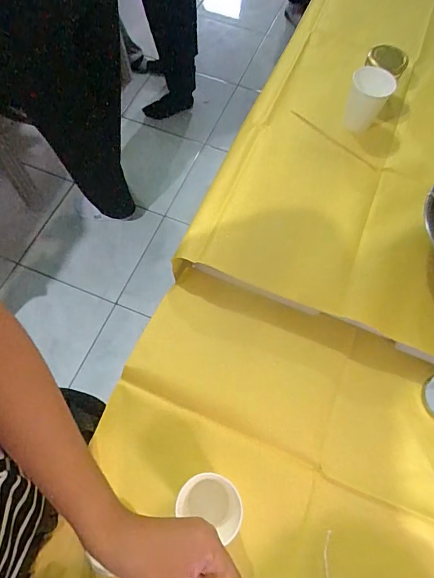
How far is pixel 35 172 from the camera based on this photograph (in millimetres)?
1537

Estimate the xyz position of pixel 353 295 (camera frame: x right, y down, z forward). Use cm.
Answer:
(21.3, 1.0, 59.9)

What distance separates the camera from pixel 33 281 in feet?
4.504

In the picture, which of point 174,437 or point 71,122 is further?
point 71,122

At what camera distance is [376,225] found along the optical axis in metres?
0.640

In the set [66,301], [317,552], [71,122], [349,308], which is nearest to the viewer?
[317,552]

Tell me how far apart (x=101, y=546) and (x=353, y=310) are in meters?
0.454

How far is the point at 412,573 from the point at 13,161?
1.563m

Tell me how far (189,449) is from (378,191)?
52.2cm

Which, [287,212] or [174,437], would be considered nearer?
[174,437]

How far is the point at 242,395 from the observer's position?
0.566 metres

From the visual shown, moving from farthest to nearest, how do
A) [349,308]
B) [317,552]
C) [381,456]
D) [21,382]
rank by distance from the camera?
[349,308] > [381,456] > [317,552] > [21,382]

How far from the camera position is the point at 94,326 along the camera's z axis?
4.302 feet

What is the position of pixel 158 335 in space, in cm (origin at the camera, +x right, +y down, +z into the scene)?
(-9.1, 7.2, 59.5)

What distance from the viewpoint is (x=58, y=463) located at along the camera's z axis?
30.9 cm

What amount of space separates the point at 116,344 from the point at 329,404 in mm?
893

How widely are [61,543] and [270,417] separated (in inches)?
12.21

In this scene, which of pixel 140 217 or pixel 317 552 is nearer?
pixel 317 552

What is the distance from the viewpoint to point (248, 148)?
68.6cm

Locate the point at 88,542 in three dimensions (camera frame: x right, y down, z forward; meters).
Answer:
(-0.099, 0.196, 0.297)

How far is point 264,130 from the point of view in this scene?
2.324ft

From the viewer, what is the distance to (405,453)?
0.536 metres

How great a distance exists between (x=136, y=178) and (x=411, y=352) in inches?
53.42
